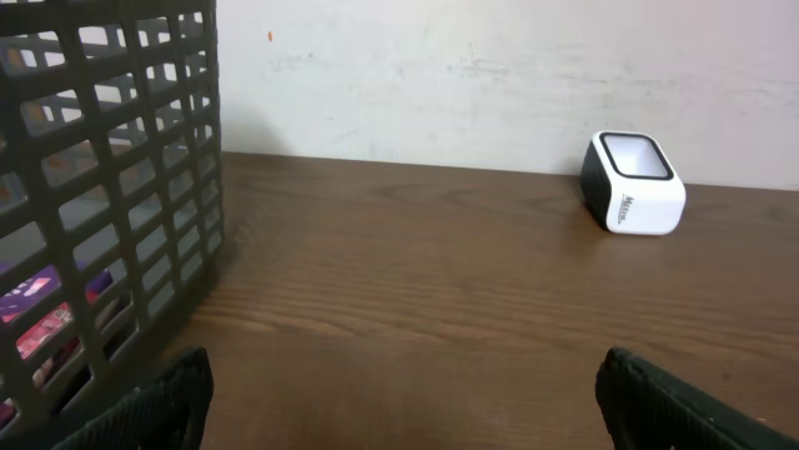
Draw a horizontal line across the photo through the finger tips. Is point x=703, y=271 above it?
Yes.
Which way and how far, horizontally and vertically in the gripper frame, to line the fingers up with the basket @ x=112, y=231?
Left 163 mm, then down 31 mm.
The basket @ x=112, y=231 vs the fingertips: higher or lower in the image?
Higher.
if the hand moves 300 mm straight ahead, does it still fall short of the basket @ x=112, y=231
No.
